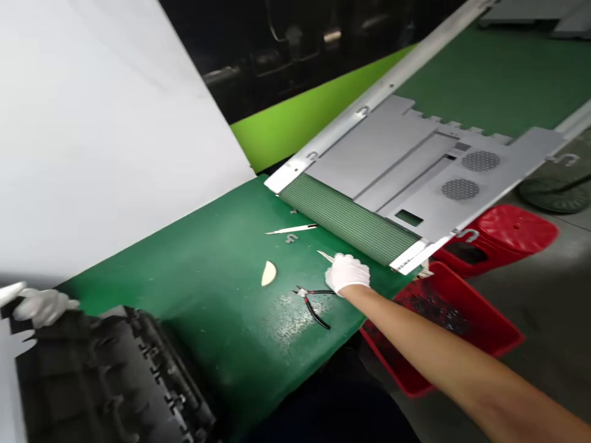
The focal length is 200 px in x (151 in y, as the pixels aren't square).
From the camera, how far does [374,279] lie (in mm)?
536

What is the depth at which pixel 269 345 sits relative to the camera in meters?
0.48

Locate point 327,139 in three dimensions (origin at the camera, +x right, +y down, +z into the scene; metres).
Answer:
(0.090, -0.307, 0.551)

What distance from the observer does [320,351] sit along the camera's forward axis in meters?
0.46

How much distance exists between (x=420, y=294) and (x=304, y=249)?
3.444 feet

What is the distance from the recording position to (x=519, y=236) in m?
0.85

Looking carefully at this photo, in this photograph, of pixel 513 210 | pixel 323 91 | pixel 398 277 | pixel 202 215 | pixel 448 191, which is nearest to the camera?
pixel 448 191

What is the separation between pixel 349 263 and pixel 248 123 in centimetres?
73.8

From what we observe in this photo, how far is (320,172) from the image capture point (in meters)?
0.55

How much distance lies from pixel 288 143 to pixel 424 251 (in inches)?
29.42

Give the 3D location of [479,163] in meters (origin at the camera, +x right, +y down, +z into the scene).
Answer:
(0.387, -0.162, 0.399)

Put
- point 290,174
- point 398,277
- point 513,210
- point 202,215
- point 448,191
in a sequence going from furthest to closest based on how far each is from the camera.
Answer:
1. point 513,210
2. point 202,215
3. point 290,174
4. point 398,277
5. point 448,191

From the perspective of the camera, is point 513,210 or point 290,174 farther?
point 513,210

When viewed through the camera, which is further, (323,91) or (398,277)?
(323,91)

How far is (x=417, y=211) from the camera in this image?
0.42 meters

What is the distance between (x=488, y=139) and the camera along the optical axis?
0.41 metres

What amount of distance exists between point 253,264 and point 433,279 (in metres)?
1.10

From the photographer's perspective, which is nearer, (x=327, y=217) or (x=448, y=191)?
(x=448, y=191)

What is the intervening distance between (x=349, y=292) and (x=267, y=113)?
845 millimetres

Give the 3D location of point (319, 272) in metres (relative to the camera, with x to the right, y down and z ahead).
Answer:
(0.069, 0.197, 0.563)

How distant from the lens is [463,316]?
1.07 metres

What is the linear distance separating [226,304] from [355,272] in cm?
37.4

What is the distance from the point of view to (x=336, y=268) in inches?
18.34
